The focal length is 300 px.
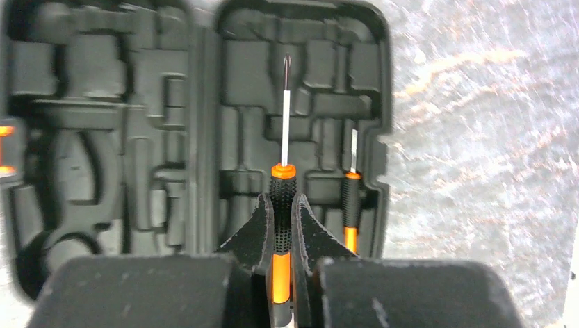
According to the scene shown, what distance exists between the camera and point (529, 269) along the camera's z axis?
0.977 feet

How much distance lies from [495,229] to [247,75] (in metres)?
0.277

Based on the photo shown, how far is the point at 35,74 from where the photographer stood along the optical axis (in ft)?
0.733

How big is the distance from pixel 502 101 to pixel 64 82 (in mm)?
383

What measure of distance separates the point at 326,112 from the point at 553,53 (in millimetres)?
229

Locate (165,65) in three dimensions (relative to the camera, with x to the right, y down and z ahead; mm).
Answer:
(-97, -77, 232)

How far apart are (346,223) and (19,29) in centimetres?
29.5

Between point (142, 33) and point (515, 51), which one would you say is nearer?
point (142, 33)

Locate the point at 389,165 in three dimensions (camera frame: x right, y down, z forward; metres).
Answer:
(0.093, 0.001, 0.280)

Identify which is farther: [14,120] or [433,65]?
[433,65]

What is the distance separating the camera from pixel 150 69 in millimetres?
232

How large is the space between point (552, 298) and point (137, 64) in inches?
17.57

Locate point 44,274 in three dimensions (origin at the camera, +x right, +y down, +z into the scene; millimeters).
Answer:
(-202, 92, 244)

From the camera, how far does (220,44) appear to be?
0.770ft

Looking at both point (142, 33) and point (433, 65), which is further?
point (433, 65)

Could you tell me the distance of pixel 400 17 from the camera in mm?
271

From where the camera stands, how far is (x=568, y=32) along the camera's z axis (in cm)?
28.5

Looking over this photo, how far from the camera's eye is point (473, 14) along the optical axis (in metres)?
0.277

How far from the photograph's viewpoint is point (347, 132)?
24.9 cm

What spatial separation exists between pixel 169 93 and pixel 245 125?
0.065 metres

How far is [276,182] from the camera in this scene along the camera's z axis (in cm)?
13.3
